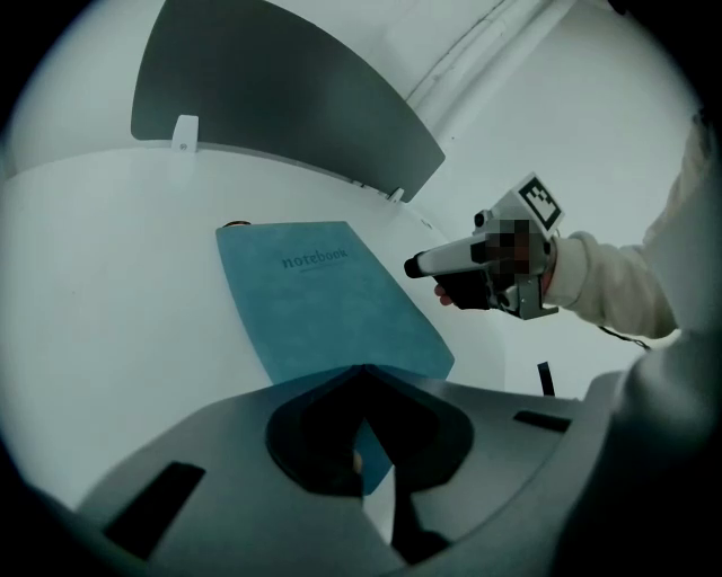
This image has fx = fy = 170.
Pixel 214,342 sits 9.3 cm from the camera.
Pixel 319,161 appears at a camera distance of 33.4 cm.
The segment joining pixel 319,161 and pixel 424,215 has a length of 58.5 cm.
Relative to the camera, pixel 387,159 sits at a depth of 42.3 cm.
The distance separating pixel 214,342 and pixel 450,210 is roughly 87.7 cm.
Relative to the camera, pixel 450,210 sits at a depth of 69.3 cm.
